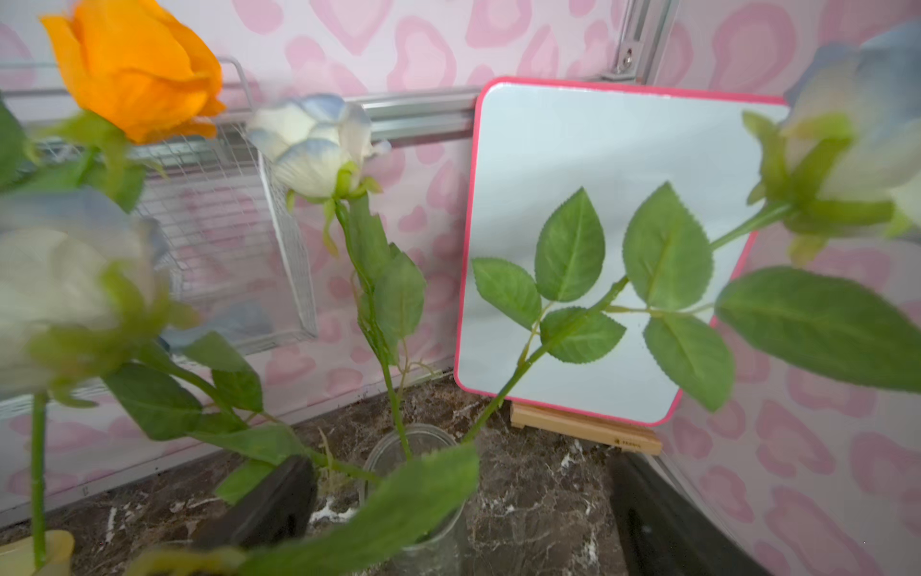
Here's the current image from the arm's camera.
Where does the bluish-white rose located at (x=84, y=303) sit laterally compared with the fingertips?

left 14cm

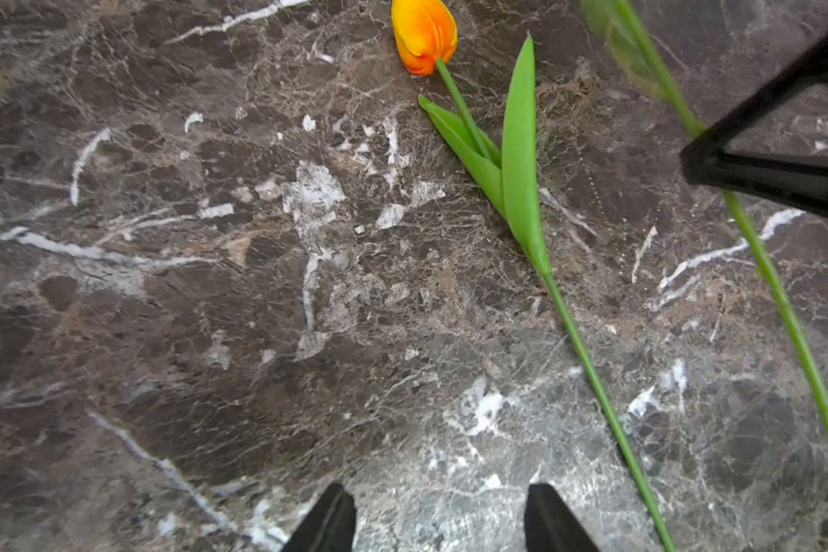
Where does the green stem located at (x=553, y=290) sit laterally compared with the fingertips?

right 7cm

